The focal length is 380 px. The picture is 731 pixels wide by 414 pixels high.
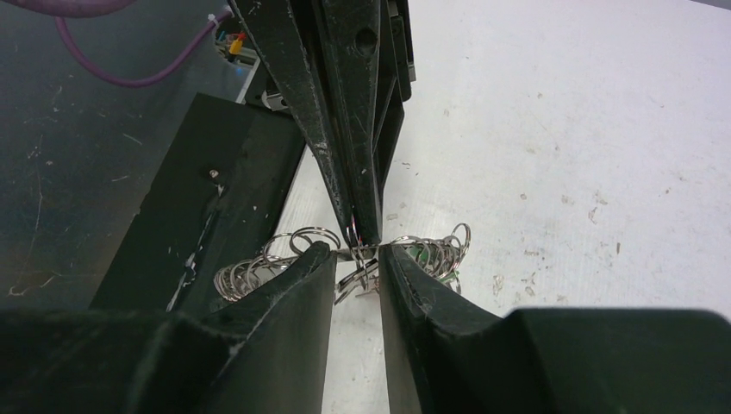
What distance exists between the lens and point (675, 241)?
0.39m

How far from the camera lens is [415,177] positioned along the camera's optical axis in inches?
15.84

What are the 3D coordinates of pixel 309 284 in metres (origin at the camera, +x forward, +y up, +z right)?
(0.102, -0.021, -0.014)

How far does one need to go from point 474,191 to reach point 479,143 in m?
0.06

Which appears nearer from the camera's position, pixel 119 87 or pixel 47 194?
pixel 47 194

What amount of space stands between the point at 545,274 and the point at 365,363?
0.20 meters

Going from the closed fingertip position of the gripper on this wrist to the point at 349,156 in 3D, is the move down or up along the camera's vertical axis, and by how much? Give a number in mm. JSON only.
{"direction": "up", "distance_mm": 38}

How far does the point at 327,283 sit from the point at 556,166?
1.212ft

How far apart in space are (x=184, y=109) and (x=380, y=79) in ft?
1.04

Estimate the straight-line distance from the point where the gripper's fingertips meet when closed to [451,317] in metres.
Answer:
0.08

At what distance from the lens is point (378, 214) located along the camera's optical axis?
15.6 cm

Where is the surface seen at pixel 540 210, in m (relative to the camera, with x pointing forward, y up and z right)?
(0.397, -0.005, 0.190)

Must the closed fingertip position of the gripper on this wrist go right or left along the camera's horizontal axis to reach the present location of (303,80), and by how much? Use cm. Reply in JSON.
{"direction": "left", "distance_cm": 1.9}

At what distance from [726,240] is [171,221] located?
1.907 feet

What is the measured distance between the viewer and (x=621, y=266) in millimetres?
382

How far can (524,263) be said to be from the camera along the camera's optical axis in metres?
0.38

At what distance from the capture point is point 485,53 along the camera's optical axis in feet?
1.52

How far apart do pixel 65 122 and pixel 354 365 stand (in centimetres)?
39.8

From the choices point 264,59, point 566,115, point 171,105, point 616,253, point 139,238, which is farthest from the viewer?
point 566,115

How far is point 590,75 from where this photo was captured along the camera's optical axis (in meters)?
0.46

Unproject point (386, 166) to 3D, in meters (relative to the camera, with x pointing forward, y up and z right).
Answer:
(0.180, 0.019, 0.011)

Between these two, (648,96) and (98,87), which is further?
(648,96)

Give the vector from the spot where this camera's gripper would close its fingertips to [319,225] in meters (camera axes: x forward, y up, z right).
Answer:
(0.228, -0.001, -0.041)

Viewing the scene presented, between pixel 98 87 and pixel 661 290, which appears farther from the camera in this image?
pixel 98 87

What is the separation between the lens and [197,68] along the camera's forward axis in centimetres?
43.1

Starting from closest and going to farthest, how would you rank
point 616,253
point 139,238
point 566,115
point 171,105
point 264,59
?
1. point 264,59
2. point 139,238
3. point 616,253
4. point 171,105
5. point 566,115

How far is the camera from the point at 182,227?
0.37 meters
